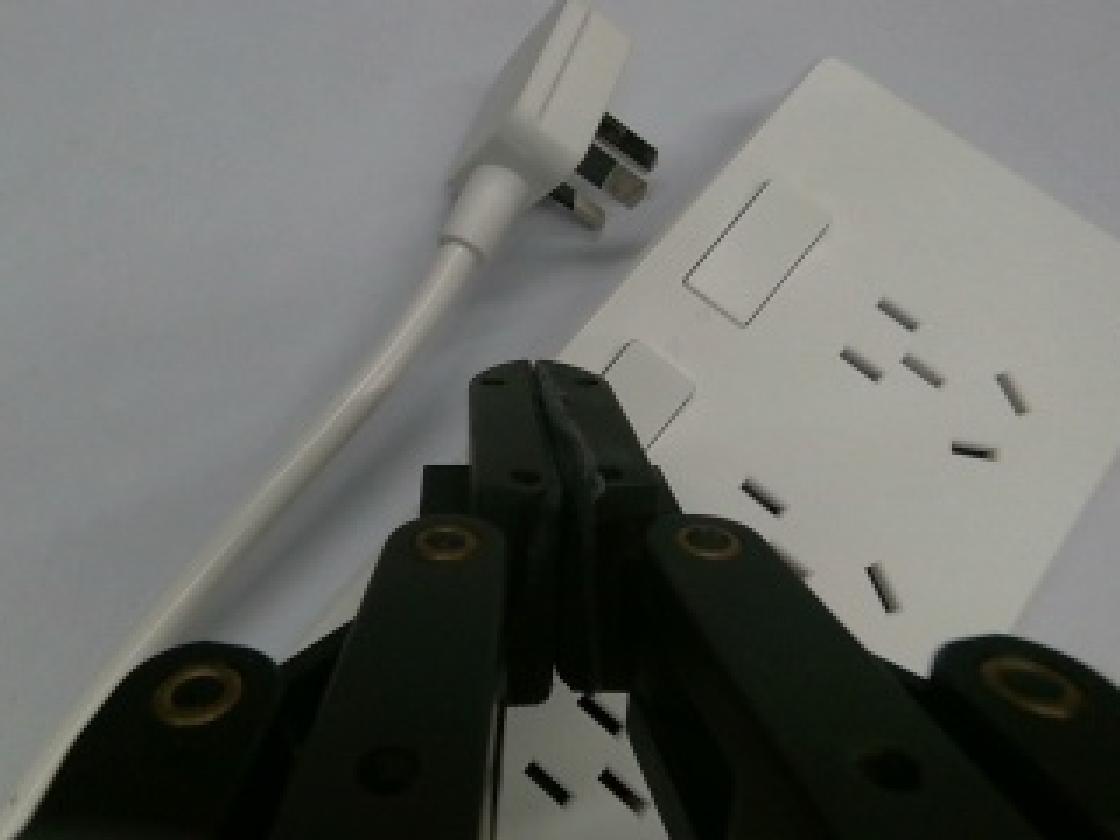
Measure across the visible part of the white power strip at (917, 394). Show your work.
Real span ~ 8.5 cm
Endpoints: (667, 232), (1084, 503)
Span in the image = sqrt((1084 - 667)**2 + (503 - 232)**2) = 497 px
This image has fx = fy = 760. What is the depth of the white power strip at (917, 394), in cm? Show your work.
Depth = focal length * real span / span in the image = 760 * 8.5 / 497 = 13.0 cm
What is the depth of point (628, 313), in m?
0.135
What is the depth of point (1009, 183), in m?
0.146
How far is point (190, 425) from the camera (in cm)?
15.2
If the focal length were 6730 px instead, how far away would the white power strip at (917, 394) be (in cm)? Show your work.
Depth = focal length * real span / span in the image = 6730 * 8.5 / 497 = 115.1 cm
